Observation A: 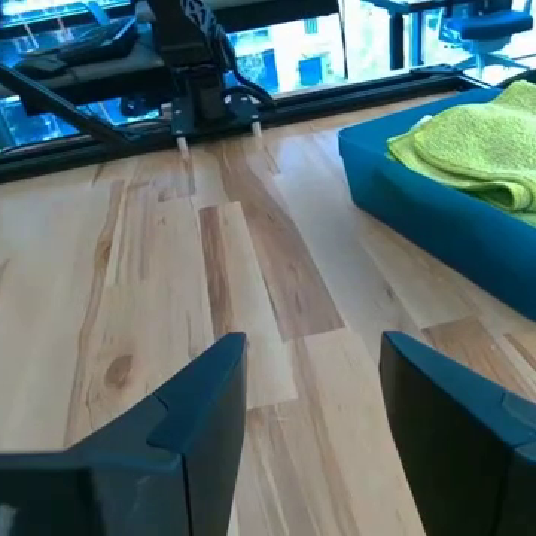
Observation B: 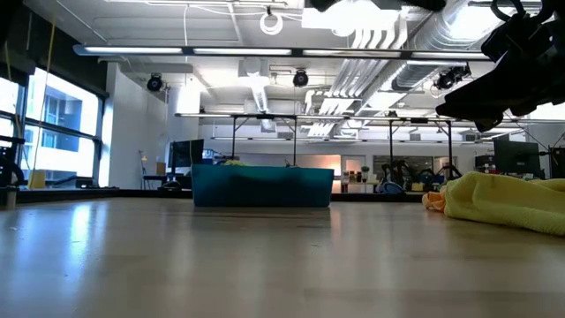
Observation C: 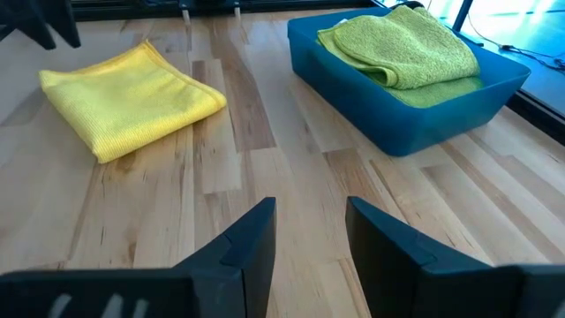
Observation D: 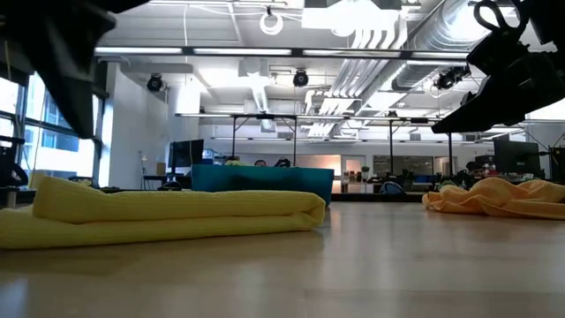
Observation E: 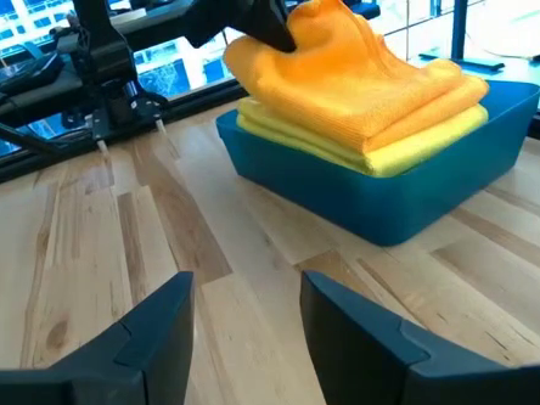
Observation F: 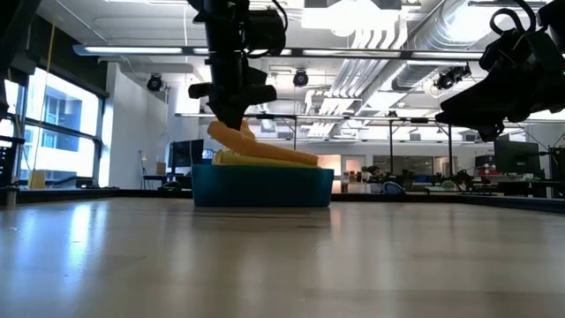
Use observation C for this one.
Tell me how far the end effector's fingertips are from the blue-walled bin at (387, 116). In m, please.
0.199
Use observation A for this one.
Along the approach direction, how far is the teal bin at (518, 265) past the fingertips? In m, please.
0.175
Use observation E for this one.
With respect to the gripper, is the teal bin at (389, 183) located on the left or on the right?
right
